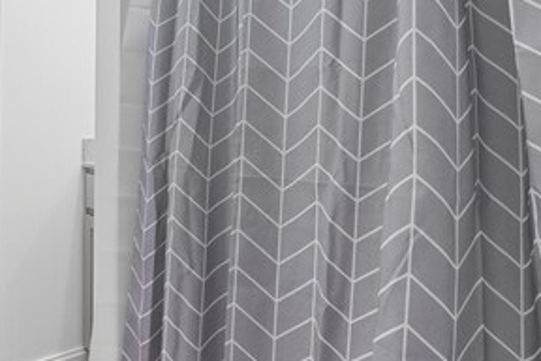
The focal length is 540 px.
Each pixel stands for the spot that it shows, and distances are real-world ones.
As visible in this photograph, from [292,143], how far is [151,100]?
0.99ft

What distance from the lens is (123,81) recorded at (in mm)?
1063

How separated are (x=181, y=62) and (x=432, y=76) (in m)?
0.45

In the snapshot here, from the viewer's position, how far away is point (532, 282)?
70cm

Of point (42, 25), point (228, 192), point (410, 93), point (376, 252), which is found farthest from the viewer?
point (42, 25)

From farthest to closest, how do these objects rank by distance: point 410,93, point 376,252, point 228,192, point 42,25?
point 42,25 > point 228,192 > point 376,252 > point 410,93

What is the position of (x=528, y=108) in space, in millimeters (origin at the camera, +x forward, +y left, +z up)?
(607, -264, 81)

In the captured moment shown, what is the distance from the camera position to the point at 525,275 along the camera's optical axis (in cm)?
70

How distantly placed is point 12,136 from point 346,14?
64.9 inches

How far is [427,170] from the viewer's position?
2.13 ft

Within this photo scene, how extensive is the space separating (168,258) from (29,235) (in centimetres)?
135

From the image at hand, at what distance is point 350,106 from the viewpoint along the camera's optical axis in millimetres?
765

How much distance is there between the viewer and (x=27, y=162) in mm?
2024

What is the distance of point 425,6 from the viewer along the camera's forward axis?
64cm

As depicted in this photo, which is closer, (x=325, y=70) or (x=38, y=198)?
(x=325, y=70)

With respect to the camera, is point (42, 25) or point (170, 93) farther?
point (42, 25)

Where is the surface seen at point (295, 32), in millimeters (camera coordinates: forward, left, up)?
(829, -37, 232)

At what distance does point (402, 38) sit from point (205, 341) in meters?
0.63

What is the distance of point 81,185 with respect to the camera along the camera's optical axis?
222 cm

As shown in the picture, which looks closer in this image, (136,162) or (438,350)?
(438,350)

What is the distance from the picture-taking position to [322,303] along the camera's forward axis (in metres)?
0.79

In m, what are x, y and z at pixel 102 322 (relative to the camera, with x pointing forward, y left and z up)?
(1.15, 0.36, -0.29)

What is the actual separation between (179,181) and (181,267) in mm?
150
